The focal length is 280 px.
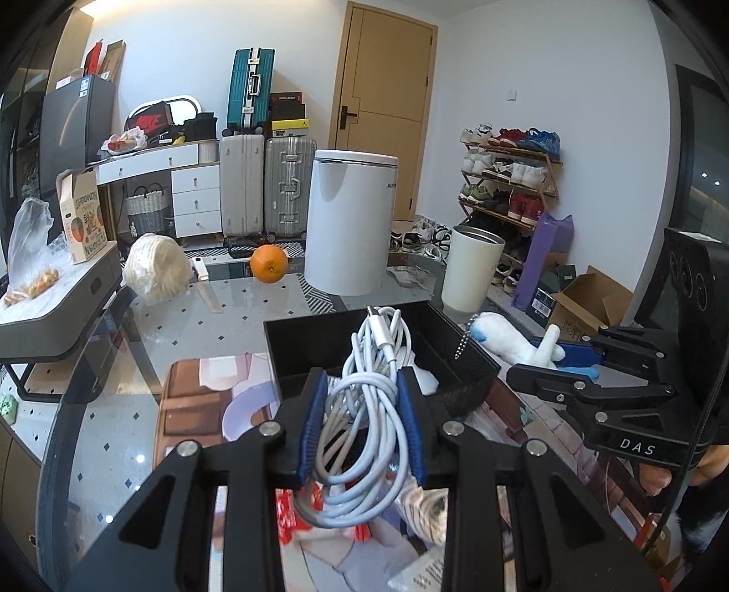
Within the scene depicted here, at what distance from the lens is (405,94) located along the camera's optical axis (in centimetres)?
202.0

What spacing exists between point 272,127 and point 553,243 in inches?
72.83

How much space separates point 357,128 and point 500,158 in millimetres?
1258

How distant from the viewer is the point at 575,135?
3.467ft

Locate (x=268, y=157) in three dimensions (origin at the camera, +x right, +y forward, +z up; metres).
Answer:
(-0.613, 1.564, 0.940)

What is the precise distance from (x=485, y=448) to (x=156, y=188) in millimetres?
2192

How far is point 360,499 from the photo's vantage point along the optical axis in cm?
7.8

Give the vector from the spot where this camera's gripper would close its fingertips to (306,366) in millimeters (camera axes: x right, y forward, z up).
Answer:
(-57, 147, -30)

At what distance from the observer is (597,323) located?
905 mm

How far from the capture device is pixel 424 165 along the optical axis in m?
2.46

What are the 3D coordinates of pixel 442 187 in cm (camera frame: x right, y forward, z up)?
(70.5, 228.7, 103.1)

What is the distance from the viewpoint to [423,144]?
2.35m

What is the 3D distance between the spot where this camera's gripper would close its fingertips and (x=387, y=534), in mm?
134

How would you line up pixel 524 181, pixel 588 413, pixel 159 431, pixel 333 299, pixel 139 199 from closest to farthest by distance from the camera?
pixel 588 413 → pixel 159 431 → pixel 333 299 → pixel 524 181 → pixel 139 199

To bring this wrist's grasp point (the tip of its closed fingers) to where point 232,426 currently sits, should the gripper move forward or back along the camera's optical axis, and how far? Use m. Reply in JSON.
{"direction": "forward", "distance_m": 0.083}

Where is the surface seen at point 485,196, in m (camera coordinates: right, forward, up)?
(0.804, 1.624, 0.702)

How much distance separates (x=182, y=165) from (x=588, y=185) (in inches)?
96.32

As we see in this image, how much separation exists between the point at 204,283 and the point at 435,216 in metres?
2.34

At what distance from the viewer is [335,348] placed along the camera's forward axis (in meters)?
0.28

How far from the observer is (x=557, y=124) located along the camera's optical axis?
1.14m

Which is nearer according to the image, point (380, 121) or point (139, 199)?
point (139, 199)

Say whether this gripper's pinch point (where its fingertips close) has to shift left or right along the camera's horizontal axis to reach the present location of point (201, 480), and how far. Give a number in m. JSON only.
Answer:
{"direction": "left", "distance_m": 0.045}

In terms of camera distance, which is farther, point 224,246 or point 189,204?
point 224,246

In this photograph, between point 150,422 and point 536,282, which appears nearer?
point 150,422

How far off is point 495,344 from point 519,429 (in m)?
0.15

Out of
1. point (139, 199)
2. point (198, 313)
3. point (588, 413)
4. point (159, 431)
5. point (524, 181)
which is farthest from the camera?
point (139, 199)

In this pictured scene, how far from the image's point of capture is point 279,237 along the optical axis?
6.252 feet
